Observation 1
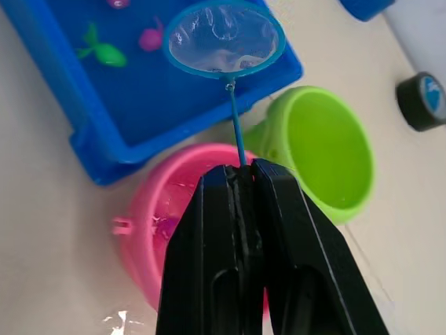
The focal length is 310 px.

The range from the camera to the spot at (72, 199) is 220mm.
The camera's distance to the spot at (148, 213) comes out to 177mm.
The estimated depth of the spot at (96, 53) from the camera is 240mm.
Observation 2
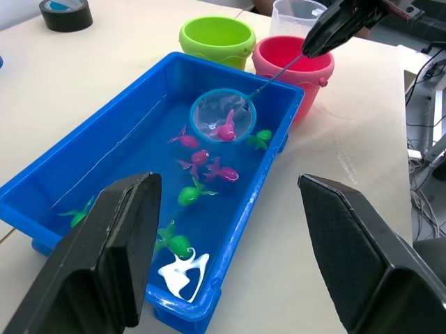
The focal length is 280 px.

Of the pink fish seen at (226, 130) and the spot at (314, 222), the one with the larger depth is the pink fish seen at (226, 130).
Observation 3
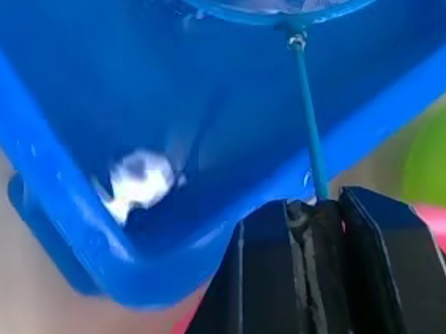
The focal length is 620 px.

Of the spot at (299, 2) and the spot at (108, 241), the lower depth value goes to the spot at (108, 241).
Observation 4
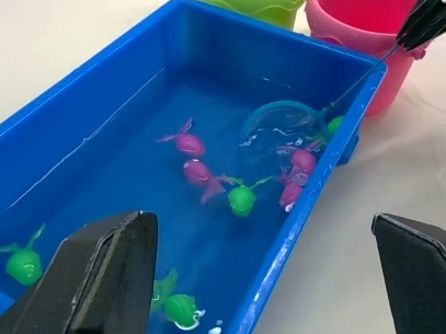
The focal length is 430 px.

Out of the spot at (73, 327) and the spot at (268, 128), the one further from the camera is the spot at (268, 128).
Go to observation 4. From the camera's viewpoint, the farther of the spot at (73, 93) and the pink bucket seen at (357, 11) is the pink bucket seen at (357, 11).
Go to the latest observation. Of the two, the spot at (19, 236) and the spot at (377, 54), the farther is the spot at (377, 54).
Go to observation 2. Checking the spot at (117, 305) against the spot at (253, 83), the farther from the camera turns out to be the spot at (253, 83).
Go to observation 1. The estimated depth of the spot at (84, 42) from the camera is 240mm.
